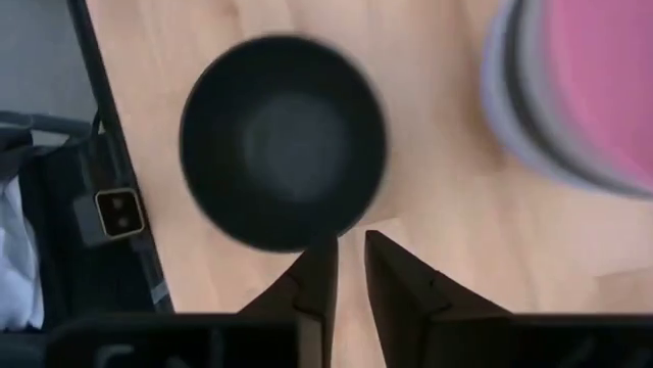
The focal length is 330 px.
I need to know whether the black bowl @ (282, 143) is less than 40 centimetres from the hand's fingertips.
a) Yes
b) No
a)

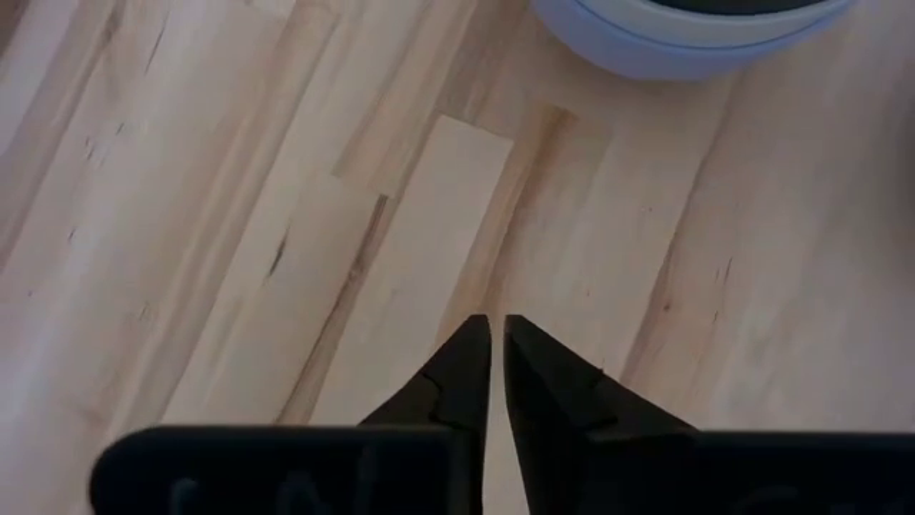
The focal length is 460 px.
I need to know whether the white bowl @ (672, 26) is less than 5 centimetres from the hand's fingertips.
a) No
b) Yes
a)

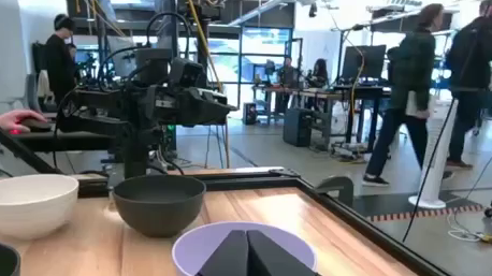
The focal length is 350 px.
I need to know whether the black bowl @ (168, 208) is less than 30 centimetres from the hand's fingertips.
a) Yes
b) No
b)

